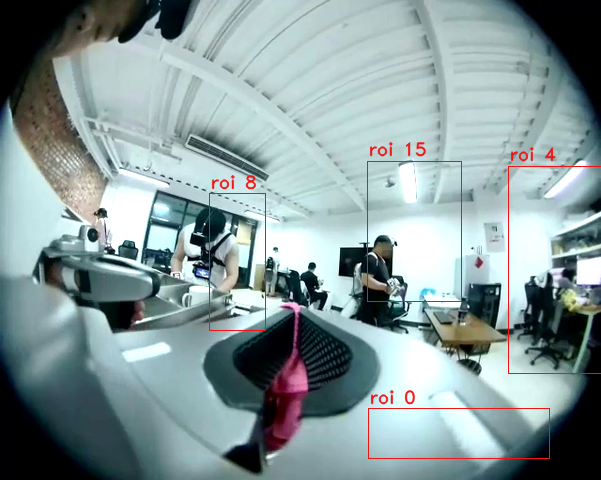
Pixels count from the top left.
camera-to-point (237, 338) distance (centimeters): 6.1
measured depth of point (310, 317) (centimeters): 9.4
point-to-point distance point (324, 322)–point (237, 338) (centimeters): 5.5
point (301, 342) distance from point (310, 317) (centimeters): 2.7
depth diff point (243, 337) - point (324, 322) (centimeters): -2.2
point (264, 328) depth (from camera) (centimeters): 7.5
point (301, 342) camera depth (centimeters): 9.7
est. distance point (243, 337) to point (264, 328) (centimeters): 1.5
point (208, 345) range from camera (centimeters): 5.1
